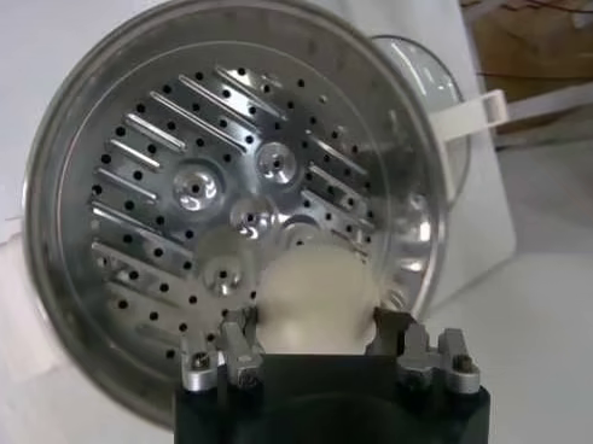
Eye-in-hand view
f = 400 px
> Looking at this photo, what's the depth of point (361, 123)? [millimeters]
Roughly 378 millimeters.
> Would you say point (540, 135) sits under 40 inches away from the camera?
No.
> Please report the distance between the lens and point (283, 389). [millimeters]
That's 147 millimeters.
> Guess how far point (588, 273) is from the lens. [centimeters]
Looks like 57.5 centimeters.
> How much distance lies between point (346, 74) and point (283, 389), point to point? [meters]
0.274 meters
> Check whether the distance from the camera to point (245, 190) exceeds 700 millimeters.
No.
